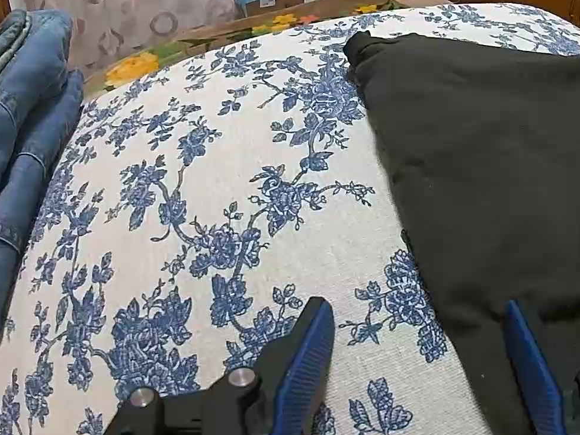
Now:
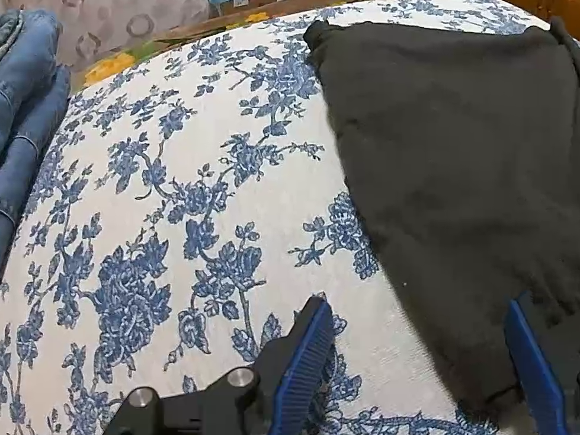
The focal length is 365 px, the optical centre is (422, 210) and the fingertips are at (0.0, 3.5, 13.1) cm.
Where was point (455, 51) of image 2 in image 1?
[514, 73]
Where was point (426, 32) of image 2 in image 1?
[477, 48]
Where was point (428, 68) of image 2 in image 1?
[485, 93]
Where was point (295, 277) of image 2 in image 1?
[348, 357]
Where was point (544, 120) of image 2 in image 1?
out of view
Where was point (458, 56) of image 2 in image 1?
[517, 79]
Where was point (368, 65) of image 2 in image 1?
[421, 88]
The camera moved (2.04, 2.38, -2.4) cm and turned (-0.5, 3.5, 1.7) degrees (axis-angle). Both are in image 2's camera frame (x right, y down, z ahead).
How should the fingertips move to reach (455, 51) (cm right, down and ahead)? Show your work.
Same point in image 1: (514, 73)
Lens distortion: too large to triangulate
Depth by eye ≈ 23.6 cm
Right of the camera ≈ 2.3 cm
Down from the camera ≈ -11.1 cm
Offset = (right, down, depth) - fingertips = (2.3, -11.1, 23.6) - (0.0, 3.5, 13.1) = (2.3, -14.6, 10.5) cm
Would the fingertips close on that exact spot? no
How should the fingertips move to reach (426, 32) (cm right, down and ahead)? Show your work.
Same point in image 1: (477, 48)
Lens distortion: too large to triangulate
Depth by eye ≈ 25.5 cm
Right of the camera ≈ 0.3 cm
Down from the camera ≈ -13.6 cm
Offset = (right, down, depth) - fingertips = (0.3, -13.6, 25.5) - (0.0, 3.5, 13.1) = (0.3, -17.1, 12.4) cm
Would the fingertips close on that exact spot? no
